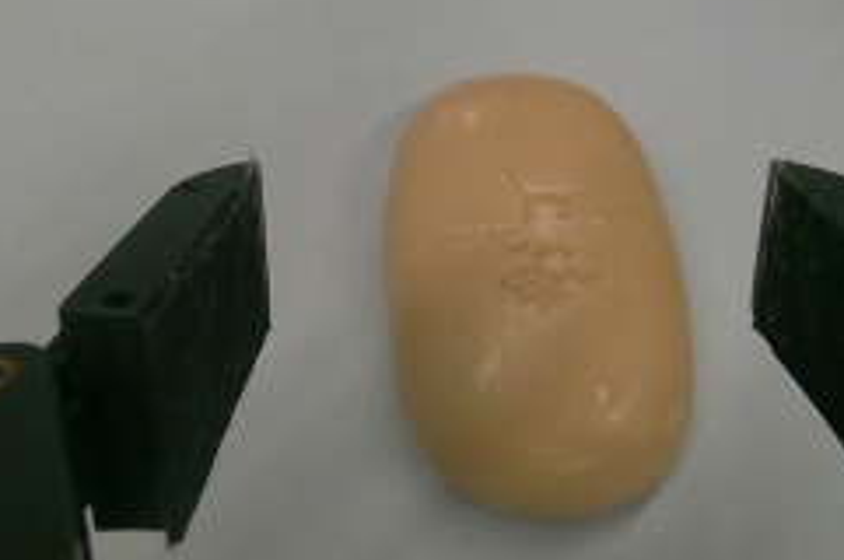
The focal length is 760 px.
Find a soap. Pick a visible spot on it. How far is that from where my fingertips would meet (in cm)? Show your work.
Where the fingertips would meet: pixel (495, 218), depth ~ 11.4 cm
Soap: pixel (537, 274), depth ~ 14.1 cm
Forward = object depth - fingertip depth = 14.1 - 11.4 = 2.7 cm
Right of the fingertips ~ 1.0 cm
Down from the fingertips ~ 1.2 cm
Total distance = sqrt(forward**2 + right**2 + down**2) = sqrt(2.7**2 + 1.0**2 + 1.2**2) = 3.1 cm
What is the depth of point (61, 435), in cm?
6.0
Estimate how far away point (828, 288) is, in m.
0.084
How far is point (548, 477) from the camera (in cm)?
12.9
